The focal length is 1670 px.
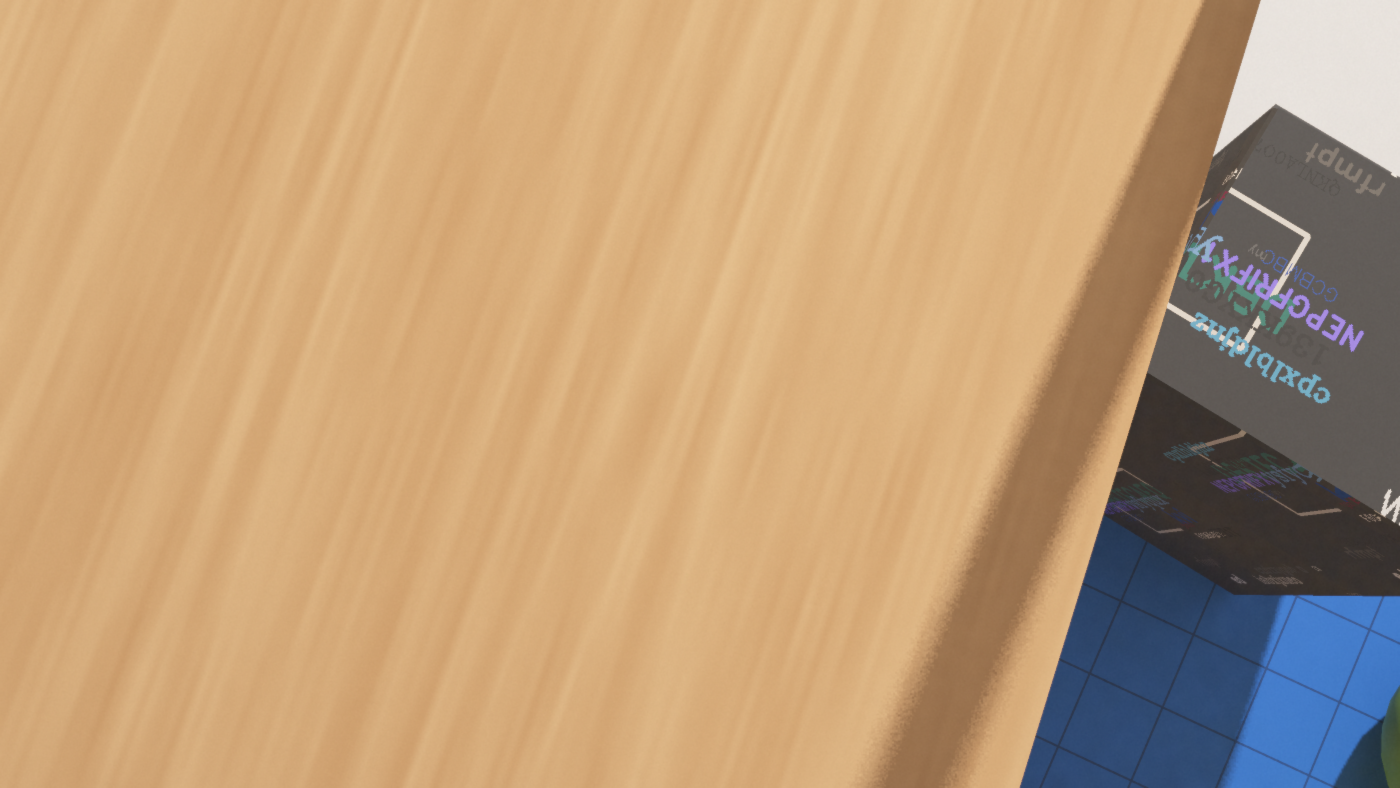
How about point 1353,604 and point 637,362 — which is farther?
point 1353,604

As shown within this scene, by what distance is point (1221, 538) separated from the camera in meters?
0.415

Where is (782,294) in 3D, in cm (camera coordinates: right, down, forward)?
(1.1, -1.3, 21.9)

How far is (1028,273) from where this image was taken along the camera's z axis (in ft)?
0.718

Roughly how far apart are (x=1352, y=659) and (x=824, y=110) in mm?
325

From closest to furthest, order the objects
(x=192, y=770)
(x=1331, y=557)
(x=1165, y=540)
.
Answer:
1. (x=192, y=770)
2. (x=1331, y=557)
3. (x=1165, y=540)

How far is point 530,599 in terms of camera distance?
21.4 cm

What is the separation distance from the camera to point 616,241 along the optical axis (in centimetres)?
21.9

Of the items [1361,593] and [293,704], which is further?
[1361,593]

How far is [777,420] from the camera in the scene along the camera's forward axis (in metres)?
0.217

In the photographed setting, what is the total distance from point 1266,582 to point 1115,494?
0.044m

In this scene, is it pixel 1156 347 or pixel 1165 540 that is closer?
pixel 1156 347

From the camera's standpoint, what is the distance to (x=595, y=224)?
8.64 inches

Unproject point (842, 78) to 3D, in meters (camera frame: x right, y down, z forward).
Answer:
(0.019, -0.042, 0.222)

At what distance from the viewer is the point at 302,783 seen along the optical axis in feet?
0.693

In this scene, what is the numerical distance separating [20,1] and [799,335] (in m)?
0.113

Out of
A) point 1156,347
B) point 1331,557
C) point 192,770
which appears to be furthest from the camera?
point 1331,557

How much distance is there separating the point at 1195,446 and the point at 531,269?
0.180m

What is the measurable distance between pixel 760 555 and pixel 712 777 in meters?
0.029

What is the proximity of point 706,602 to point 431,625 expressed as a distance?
0.035 m

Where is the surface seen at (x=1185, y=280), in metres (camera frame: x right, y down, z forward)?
(0.093, -0.022, 0.321)

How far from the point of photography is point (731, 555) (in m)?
0.215

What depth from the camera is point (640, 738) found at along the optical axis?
8.34 inches
